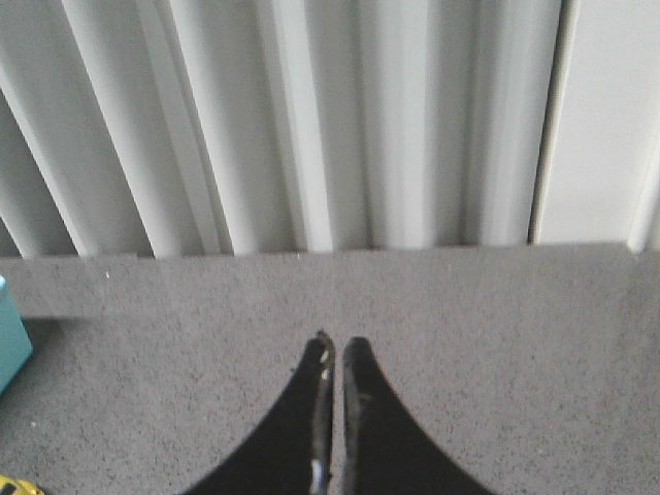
How far away does point (634, 338) sit from the point where this was shot?
Answer: 52.7cm.
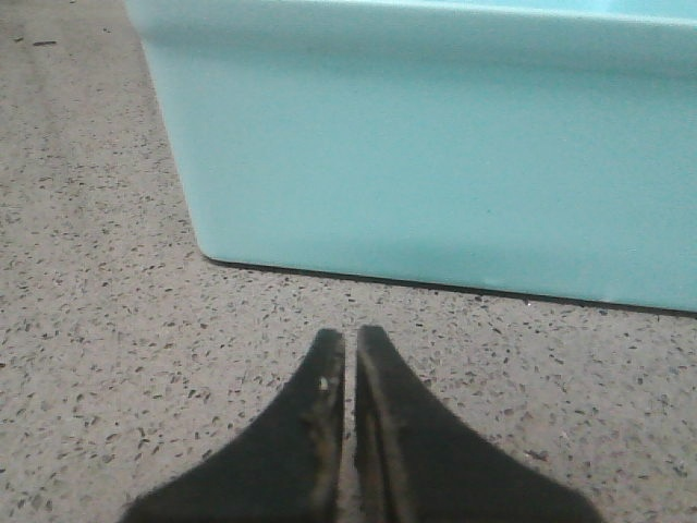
How far away does the box wall at (436, 163) sit from the point where this was shot?
Answer: 17.2cm.
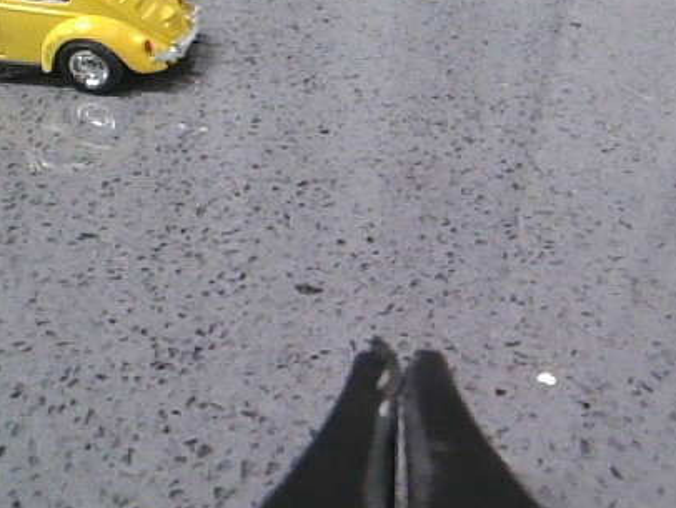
How far away does point (297, 507) sit from the point where this was shot?
Answer: 7.9cm.
